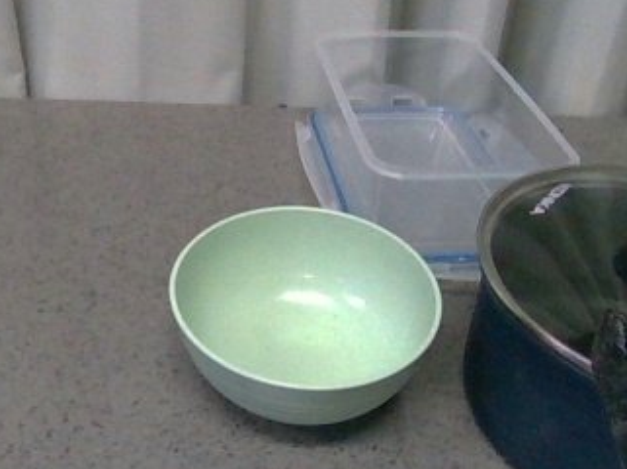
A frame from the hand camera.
Q1. depth from camera for the spot at (571, 126)
(in centimetres) Answer in JSON.
A1. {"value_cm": 72.3}

Q2. camera to the spot at (573, 182) distance pls
(in centimetres) Answer in JSON.
A2. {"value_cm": 42.6}

Q3. Estimate the real-world distance between the spot at (485, 106) and the spot at (542, 12). (in centimetres) Answer in JSON.
A3. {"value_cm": 11.4}

